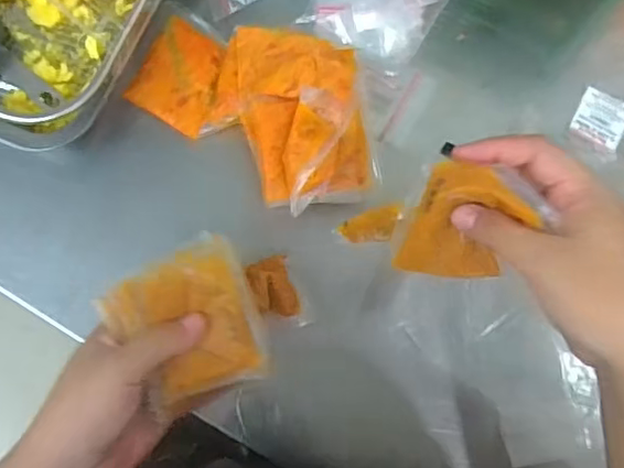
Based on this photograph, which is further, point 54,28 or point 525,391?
point 54,28

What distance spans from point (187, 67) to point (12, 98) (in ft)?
0.419

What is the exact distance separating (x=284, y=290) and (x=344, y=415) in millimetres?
101

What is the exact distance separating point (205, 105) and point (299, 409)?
0.232 meters

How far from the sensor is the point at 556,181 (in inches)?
12.30

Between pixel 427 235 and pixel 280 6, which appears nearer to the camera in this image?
pixel 427 235

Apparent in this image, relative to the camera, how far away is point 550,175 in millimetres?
313

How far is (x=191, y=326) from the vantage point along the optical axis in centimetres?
35.4

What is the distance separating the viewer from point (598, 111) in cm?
51.2

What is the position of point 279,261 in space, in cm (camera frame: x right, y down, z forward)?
(-2.3, 1.8, 43.2)

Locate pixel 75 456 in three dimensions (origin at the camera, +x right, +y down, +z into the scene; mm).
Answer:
(-118, 110, 313)

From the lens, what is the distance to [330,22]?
19.53 inches

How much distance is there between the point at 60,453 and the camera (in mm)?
308

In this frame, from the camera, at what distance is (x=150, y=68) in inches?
18.56

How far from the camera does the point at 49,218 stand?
1.454 ft

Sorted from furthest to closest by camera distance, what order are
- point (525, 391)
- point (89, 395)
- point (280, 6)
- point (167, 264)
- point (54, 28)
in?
point (280, 6) → point (54, 28) → point (525, 391) → point (167, 264) → point (89, 395)

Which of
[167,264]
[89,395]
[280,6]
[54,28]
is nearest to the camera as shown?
[89,395]

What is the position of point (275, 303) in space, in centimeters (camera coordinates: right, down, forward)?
(-2.6, 4.6, 42.2)

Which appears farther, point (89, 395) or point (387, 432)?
point (387, 432)

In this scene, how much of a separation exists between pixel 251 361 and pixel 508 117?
28.4 centimetres

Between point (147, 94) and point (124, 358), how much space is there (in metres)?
0.220

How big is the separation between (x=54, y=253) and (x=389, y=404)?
0.259 metres

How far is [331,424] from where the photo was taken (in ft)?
1.473
